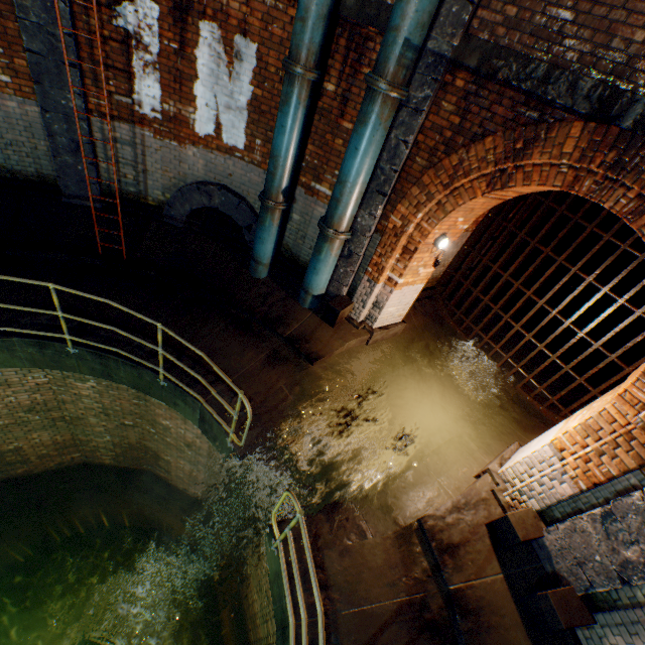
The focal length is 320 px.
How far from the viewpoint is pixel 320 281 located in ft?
20.5

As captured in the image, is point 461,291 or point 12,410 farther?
point 461,291

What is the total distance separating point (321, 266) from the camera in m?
6.04

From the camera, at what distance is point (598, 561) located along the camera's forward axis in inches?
142

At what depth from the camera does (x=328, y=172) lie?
5.71 m

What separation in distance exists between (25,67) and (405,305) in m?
7.64

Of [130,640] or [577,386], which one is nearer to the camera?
[577,386]

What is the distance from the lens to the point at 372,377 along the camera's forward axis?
638cm

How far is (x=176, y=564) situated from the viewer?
38.1ft

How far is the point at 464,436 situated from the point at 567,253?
398 cm

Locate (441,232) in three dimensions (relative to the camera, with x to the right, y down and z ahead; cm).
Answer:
(198, -149, 534)

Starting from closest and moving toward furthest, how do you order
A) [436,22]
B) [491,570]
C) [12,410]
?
[436,22] < [491,570] < [12,410]

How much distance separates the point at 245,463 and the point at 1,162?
6.99 m

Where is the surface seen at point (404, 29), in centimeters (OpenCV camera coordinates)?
(97, -346, 381)

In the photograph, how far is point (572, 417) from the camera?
459cm

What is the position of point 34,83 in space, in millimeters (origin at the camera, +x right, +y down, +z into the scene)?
(-4628, -3850, 5188)

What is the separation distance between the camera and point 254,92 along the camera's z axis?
212 inches

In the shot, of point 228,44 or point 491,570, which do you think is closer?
point 491,570

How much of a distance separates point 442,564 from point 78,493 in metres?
10.1

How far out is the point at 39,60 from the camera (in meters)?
5.00

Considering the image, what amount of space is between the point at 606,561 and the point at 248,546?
5.71m

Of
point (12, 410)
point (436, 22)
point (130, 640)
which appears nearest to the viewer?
point (436, 22)

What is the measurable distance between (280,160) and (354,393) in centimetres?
429
